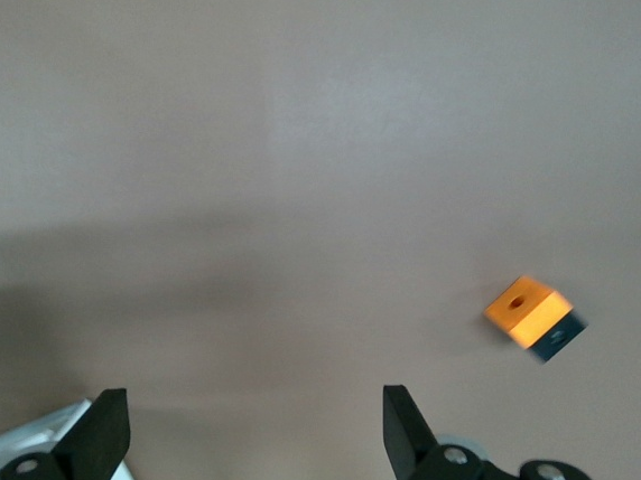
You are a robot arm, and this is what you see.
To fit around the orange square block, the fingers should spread 7.8 cm.
